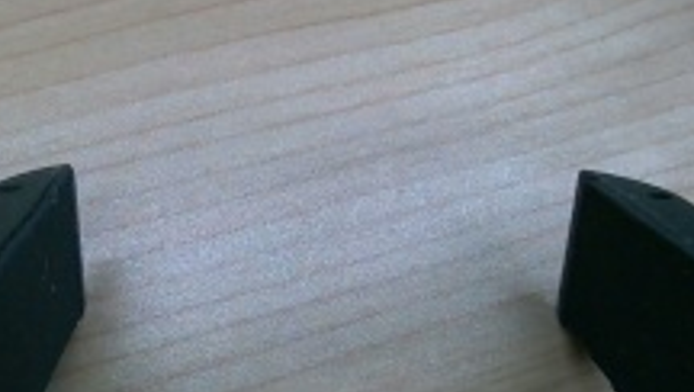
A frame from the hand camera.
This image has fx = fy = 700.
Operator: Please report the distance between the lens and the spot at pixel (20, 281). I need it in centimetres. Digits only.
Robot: 7
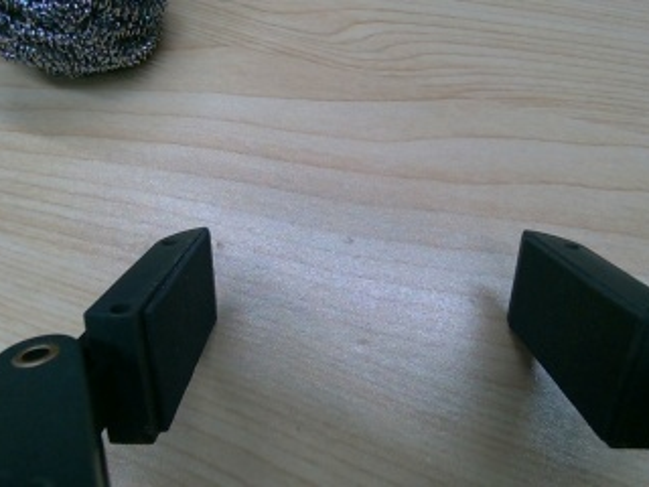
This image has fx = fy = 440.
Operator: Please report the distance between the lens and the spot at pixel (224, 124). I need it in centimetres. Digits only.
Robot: 13
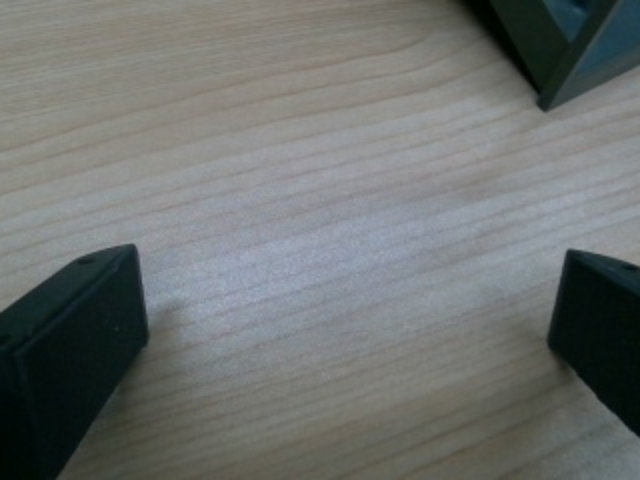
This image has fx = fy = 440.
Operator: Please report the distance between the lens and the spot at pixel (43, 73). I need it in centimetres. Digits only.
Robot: 13
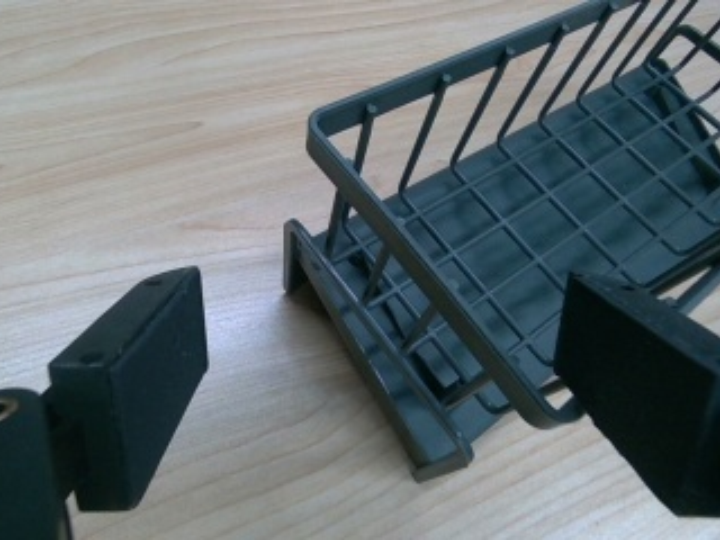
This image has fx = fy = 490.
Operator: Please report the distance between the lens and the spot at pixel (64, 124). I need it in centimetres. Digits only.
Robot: 23
